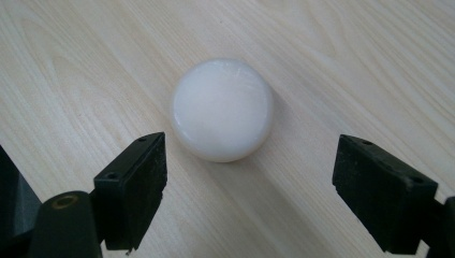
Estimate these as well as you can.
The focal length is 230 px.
the white ball grasp width	6.1 cm
depth at the white ball	13.9 cm
